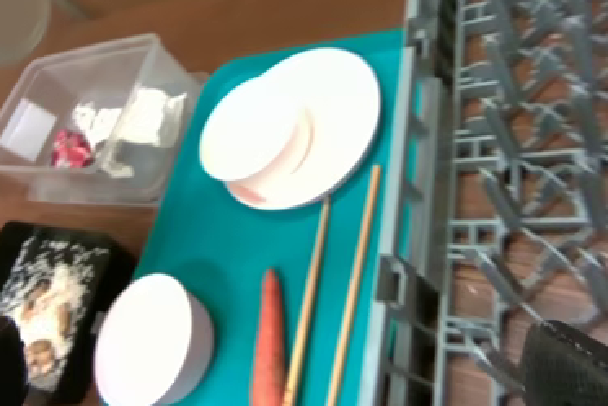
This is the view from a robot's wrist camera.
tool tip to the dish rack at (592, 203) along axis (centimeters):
20.4
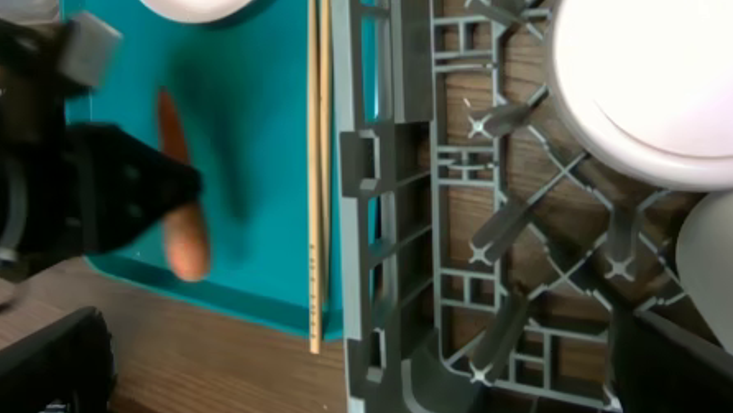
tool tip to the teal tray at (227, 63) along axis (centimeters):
30.2
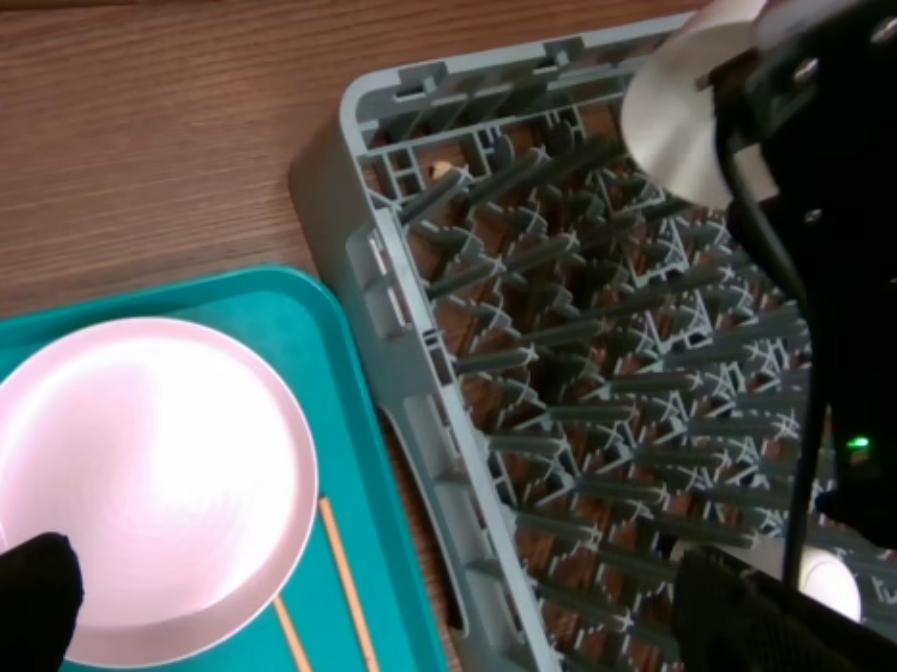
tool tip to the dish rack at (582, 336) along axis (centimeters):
32.1
